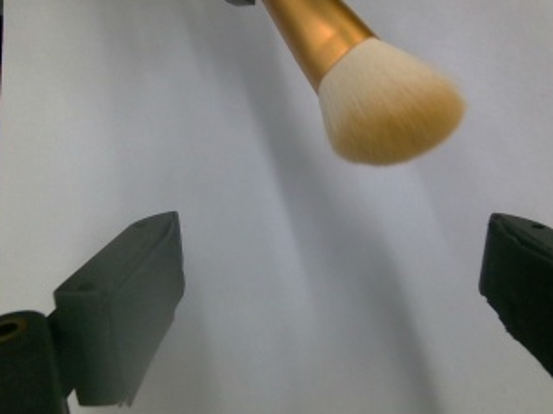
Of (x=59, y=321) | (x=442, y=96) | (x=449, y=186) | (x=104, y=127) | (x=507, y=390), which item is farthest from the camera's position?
(x=104, y=127)

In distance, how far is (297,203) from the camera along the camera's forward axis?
174 millimetres

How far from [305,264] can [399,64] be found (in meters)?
0.10

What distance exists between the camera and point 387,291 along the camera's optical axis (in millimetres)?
158

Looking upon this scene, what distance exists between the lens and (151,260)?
3.17 inches

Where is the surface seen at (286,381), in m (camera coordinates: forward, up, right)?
(0.154, -0.072, 0.004)

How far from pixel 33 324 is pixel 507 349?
0.16 m

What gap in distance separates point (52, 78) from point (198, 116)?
3.41 inches

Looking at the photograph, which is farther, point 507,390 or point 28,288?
point 28,288

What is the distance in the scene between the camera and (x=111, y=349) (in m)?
0.07

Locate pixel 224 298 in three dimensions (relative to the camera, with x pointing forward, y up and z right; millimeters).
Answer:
(167, -40, -23)

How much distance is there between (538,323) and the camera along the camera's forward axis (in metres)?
0.07

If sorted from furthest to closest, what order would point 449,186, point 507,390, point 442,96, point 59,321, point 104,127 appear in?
point 104,127 → point 449,186 → point 507,390 → point 442,96 → point 59,321

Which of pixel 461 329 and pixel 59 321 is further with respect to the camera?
pixel 461 329

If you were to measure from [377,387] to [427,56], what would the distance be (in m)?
0.16

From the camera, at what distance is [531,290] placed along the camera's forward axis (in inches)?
2.99

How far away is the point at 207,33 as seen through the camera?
0.21 metres

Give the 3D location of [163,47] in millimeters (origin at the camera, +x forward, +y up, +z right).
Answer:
(208, 87, -61)

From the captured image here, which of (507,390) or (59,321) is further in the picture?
(507,390)

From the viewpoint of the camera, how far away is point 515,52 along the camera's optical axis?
180 millimetres

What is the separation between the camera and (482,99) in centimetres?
17.5

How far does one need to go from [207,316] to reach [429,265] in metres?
0.10

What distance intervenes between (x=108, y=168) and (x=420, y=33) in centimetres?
17.3
